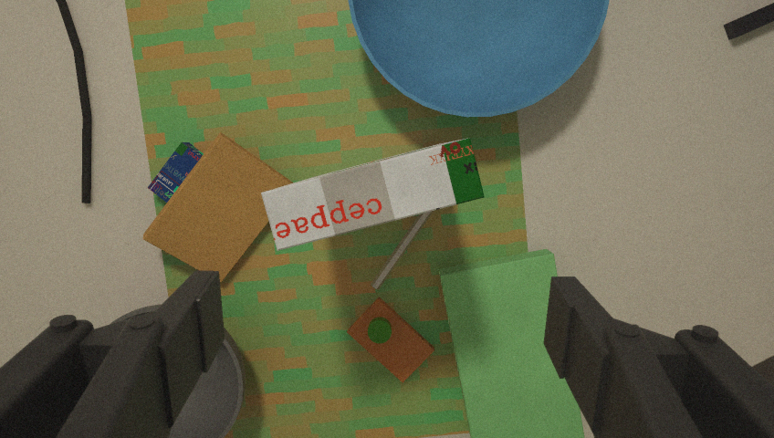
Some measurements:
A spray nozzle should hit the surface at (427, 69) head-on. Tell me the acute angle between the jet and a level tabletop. 49 degrees
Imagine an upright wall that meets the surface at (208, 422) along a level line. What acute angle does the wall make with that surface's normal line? 56 degrees
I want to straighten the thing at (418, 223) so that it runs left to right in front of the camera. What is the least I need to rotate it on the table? 56 degrees
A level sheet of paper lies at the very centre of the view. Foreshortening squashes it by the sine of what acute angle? 84 degrees
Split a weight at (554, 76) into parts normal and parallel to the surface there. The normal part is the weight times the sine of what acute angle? 23 degrees
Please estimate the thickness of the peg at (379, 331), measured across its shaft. 2 centimeters
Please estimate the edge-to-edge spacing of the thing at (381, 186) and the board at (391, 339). 8 centimeters
